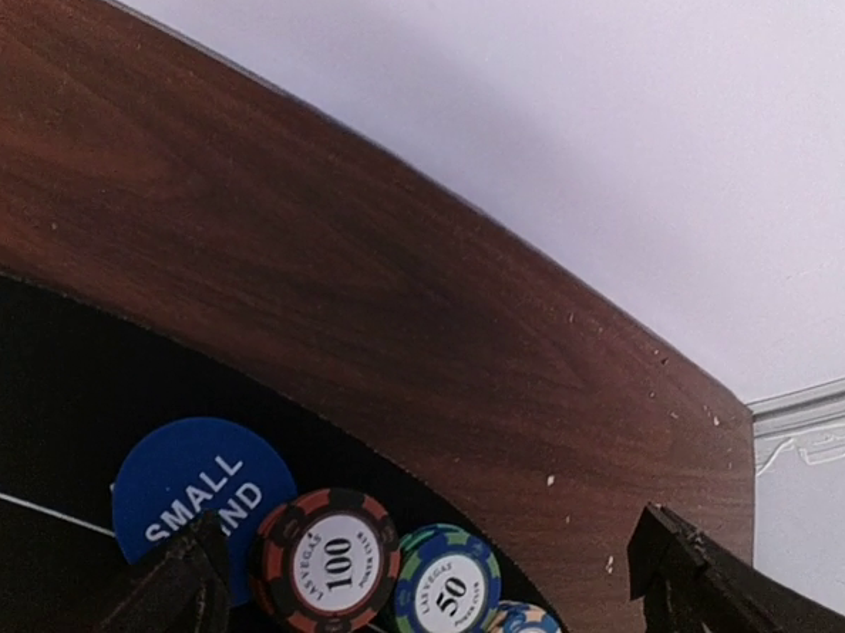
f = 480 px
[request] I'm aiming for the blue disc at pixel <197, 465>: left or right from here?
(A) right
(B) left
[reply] B
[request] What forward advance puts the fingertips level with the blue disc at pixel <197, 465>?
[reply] 0.5 in
